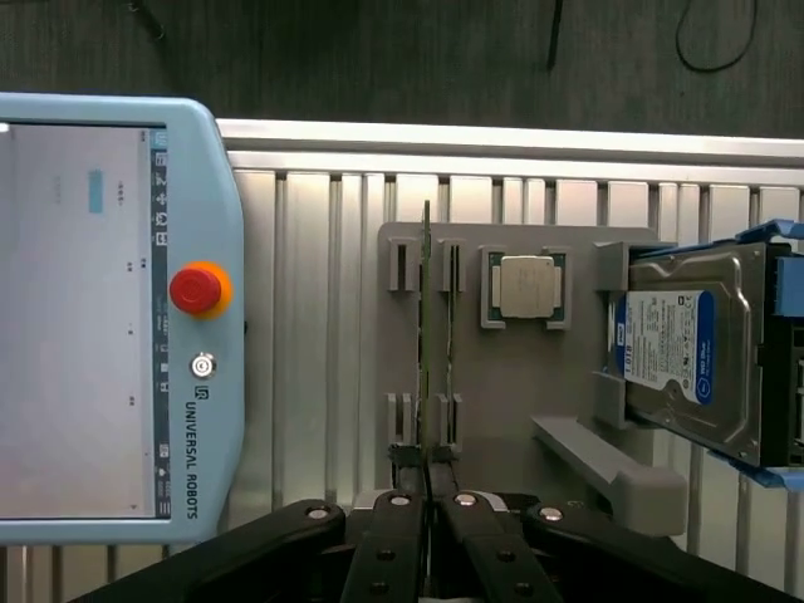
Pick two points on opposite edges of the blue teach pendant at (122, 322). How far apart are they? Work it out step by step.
Real size ≈ 29.3 cm
Opposite edges: (122, 97), (122, 543)
Apparent size = 543 - 97 = 446 px
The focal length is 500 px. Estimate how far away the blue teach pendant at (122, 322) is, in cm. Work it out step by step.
Depth = focal length * real size / apparent size = 500 * 29.3 / 446 = 32.8 cm
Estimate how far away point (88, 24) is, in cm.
117.4
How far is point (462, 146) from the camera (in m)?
0.367
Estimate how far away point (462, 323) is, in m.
0.360
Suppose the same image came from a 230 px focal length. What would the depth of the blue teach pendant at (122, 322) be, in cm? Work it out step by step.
Depth = focal length * real size / apparent size = 230 * 29.3 / 446 = 15.1 cm
